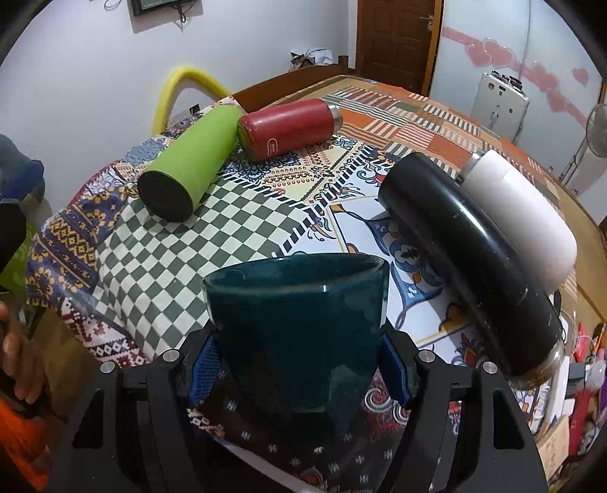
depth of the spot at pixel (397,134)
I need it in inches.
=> 25.5 in
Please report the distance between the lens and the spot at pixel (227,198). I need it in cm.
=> 23.4 cm
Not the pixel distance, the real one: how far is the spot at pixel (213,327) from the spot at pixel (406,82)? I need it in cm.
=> 286.7 cm
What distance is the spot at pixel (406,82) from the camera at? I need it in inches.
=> 73.5 in
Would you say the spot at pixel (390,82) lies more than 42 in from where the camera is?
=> Yes
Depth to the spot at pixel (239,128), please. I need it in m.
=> 0.242 m
